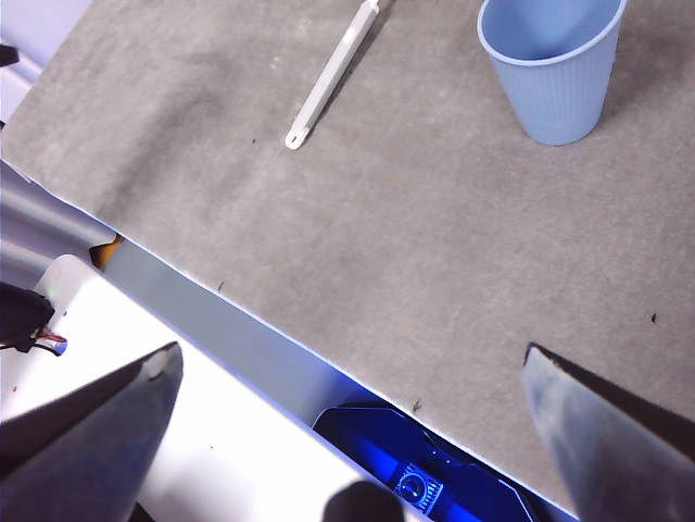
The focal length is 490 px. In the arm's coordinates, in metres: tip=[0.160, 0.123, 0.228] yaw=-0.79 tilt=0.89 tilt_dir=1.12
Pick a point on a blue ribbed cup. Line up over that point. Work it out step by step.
Blue ribbed cup: pixel (551, 48)
Going straight down, the gripper lands at: (480, 441)
Offset right in the image ≈ 0.084 m
Offset up in the image ≈ 0.258 m
Image right, in the arm's axes = (cos(yaw), sin(yaw)) = (cos(-0.79), sin(-0.79)) = (0.704, -0.710)
Image up, in the arm's axes = (-sin(yaw), cos(yaw)) = (0.710, 0.704)
Move = offset right × image right + offset up × image up = 0.084 × (0.704, -0.710) + 0.258 × (0.710, 0.704) = (0.242, 0.122) m
Goal = tip + move = (0.160, 0.123) + (0.242, 0.122) = (0.402, 0.245) m
Length of the move = √(0.242² + 0.122²) = 0.271 m
Lined up already (within 0.02 m)? 0.271 ≥ 0.02, so no
